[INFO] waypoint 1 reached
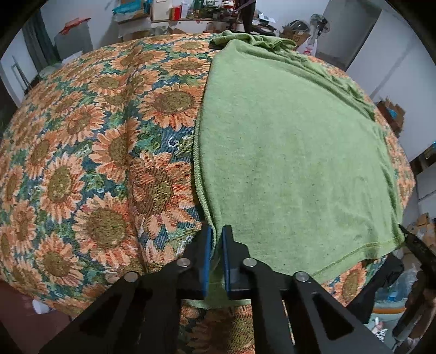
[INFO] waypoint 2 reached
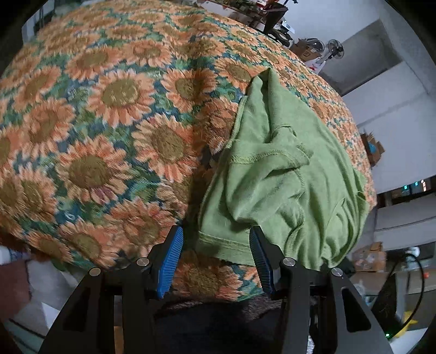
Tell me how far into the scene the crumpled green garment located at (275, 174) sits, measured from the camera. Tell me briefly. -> The crumpled green garment located at (275, 174) sits about 0.17 m away.
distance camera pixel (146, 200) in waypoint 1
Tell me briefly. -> 0.14 m.
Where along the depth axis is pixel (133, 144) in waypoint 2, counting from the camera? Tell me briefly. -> 0.15 m or so.
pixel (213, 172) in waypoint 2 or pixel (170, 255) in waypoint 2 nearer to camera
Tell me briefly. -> Pixel (170, 255) in waypoint 2, it seems.
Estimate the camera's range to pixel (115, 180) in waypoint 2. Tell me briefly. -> Maybe 0.15 m.
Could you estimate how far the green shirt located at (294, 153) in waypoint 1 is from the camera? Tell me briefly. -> Maybe 0.17 m.
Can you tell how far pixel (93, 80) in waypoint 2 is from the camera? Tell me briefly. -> The camera is 0.13 m from pixel (93, 80) in waypoint 2.
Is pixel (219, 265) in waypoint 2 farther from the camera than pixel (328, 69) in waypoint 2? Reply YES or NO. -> NO
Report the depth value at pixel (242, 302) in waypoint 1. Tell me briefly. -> About 0.11 m.
